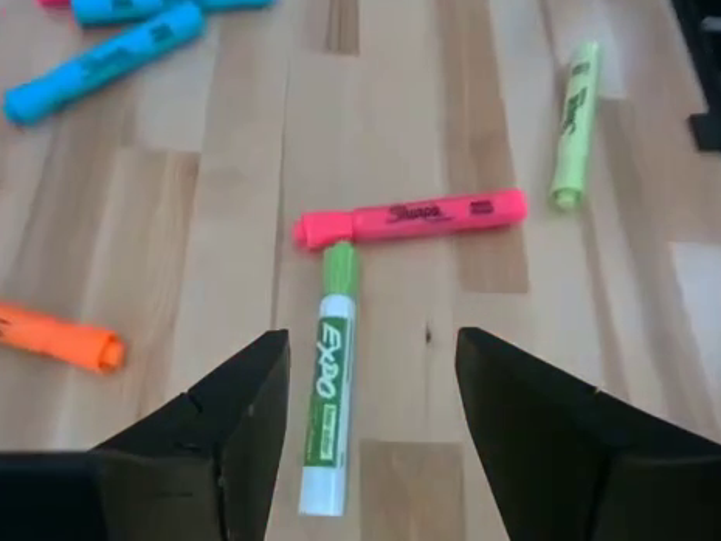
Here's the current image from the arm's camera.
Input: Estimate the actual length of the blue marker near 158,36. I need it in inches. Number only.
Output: 4.7
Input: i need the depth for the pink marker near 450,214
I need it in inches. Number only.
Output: 10.0
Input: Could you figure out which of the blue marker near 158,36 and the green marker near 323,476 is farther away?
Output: blue marker
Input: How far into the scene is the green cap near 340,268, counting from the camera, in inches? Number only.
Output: 9.4
